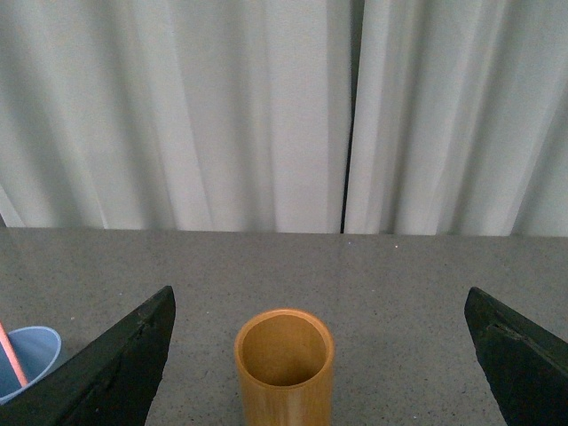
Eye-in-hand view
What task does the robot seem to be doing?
It seems to be moving its open gripper to pick up a cup.
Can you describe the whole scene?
A dark grey surface stands in front of a pale curtain or pleated backdrop. A brownish-orange cup is near the middle at the bottom, and a blue container with a pink stick-like item in it is at the left edge. Two dark gripper fingers reach in from the lower left and right.
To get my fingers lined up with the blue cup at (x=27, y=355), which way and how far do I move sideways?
Left by 0.255m
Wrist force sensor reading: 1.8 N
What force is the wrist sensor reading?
1.8 N
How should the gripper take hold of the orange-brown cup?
Gently, by its opposite sides, keeping it upright.
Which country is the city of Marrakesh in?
Morocco
